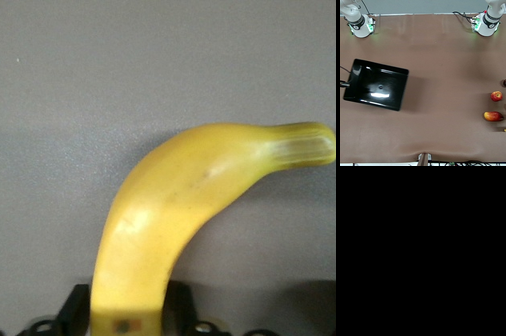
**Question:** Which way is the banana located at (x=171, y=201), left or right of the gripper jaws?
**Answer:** Right

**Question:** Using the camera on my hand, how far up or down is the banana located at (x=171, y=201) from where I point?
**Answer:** 6.4 cm up

